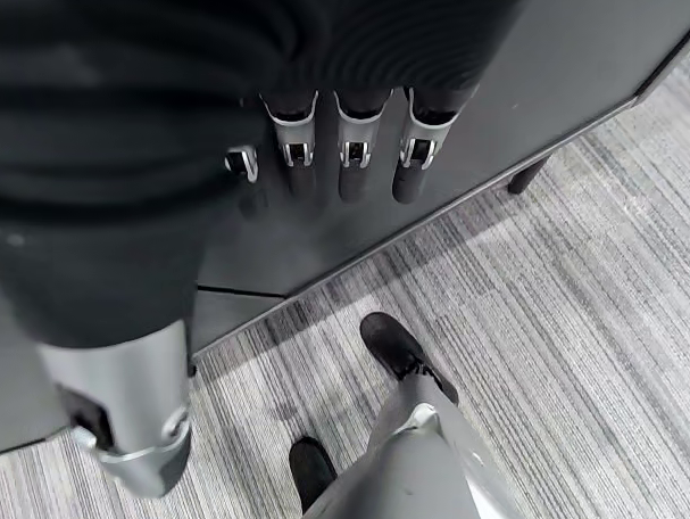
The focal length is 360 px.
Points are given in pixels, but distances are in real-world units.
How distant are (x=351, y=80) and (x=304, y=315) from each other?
592mm

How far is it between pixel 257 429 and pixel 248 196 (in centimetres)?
54.6

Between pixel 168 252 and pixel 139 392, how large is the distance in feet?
0.104

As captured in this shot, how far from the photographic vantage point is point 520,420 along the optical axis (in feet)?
1.768

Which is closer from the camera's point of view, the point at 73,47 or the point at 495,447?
the point at 73,47

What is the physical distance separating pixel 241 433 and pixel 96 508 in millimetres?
348

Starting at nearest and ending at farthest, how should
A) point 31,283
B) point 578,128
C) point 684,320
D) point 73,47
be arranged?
1. point 73,47
2. point 31,283
3. point 578,128
4. point 684,320

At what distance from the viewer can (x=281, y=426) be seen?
600 mm

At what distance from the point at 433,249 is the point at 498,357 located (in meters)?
0.198

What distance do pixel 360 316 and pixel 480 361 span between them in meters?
0.200

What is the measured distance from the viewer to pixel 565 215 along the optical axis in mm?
588

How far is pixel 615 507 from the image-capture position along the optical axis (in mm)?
497

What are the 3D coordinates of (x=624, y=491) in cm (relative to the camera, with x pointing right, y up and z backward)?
(38.8, -32.2, -50.0)

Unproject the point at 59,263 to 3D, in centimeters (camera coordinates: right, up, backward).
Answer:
(-5.2, -0.1, -6.3)

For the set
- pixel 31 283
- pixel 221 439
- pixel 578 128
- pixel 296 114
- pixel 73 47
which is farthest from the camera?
pixel 221 439

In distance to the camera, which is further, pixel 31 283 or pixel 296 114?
pixel 296 114

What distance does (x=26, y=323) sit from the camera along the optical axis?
2.81 inches

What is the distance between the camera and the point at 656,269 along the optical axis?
0.548 metres

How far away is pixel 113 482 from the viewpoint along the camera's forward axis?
647mm

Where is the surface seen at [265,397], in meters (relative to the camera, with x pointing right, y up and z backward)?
(-0.142, -0.245, -0.618)

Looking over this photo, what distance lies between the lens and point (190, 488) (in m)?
0.611

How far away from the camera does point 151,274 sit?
7.6 cm

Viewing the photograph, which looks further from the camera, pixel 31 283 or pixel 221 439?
pixel 221 439
